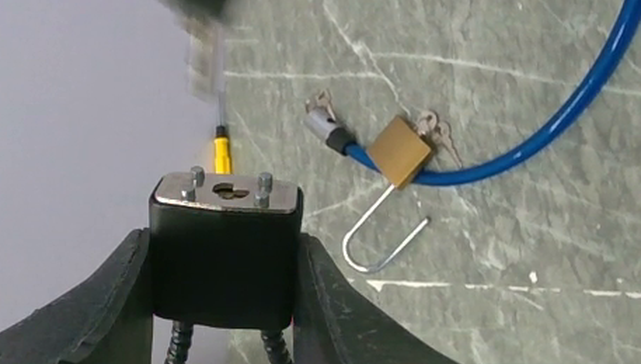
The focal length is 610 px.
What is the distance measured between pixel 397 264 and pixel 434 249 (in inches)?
1.79

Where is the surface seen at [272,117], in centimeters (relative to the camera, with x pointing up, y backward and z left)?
(7.8, -73.4, 6.0)

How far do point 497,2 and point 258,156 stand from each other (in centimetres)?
35.7

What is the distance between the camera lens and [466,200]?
50.7cm

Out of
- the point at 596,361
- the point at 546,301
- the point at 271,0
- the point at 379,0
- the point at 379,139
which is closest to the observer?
the point at 596,361

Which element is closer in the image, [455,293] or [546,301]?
[546,301]

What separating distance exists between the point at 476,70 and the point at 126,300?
44.9 centimetres

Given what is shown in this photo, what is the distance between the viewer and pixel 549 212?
450 millimetres

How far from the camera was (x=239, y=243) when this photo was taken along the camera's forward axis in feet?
0.42

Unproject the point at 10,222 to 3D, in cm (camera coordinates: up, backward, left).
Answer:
(-4.6, -64.2, 34.5)

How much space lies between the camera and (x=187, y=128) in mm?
793

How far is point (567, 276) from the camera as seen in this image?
437 mm

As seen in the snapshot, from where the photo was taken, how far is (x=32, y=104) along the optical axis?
668 millimetres

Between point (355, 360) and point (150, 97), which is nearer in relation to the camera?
point (355, 360)

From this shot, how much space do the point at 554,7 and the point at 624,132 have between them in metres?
0.11

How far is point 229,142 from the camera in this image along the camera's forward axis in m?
0.81

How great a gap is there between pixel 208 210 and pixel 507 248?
1.268ft

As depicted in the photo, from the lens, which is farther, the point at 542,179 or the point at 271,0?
the point at 271,0

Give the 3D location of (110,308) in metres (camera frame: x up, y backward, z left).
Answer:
(-0.020, -0.092, 0.033)

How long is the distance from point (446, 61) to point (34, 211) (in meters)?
0.47

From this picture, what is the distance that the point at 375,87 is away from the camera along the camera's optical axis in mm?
595

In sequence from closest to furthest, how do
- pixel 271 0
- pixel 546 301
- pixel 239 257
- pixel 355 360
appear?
pixel 355 360, pixel 239 257, pixel 546 301, pixel 271 0

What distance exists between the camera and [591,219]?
0.43m
